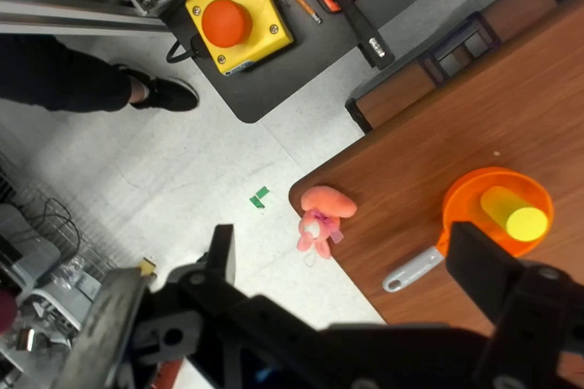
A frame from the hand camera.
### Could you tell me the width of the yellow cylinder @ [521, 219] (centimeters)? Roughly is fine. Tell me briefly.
The width of the yellow cylinder @ [521, 219] is 3 cm.

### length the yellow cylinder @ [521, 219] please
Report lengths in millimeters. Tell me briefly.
In the real world, the longest dimension of the yellow cylinder @ [521, 219] is about 61 mm.

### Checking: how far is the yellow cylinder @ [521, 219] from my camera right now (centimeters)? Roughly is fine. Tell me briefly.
In camera coordinates, the yellow cylinder @ [521, 219] has a depth of 32 cm.

